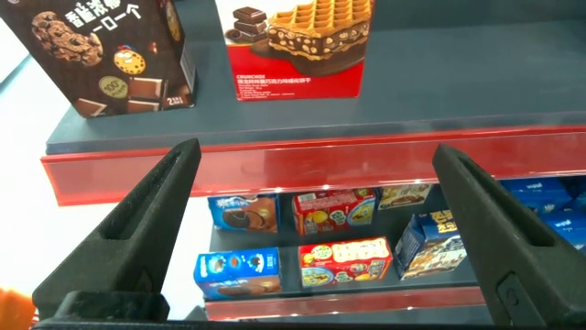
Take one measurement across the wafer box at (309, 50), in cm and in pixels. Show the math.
Actual size ≈ 8.8 cm
Endpoints: (227, 50), (365, 50)
Apparent size = 365 − 227 = 138 px
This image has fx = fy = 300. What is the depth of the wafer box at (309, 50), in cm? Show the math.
Distance from the camera = focal length × actual size / apparent size = 300 × 8.8 / 138 = 19.1 cm
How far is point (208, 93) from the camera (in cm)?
23.4
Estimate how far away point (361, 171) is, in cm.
20.9
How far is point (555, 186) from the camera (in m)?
0.46
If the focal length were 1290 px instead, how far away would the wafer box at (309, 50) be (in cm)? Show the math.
Distance from the camera = focal length × actual size / apparent size = 1290 × 8.8 / 138 = 82.3 cm
